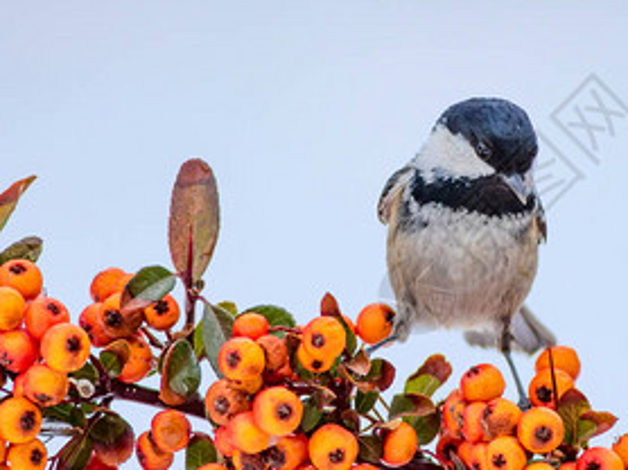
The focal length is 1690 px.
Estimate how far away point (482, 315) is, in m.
0.433
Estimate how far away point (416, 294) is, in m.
0.421
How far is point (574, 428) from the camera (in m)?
0.329
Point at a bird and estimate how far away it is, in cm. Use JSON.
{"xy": [468, 229], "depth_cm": 41.8}
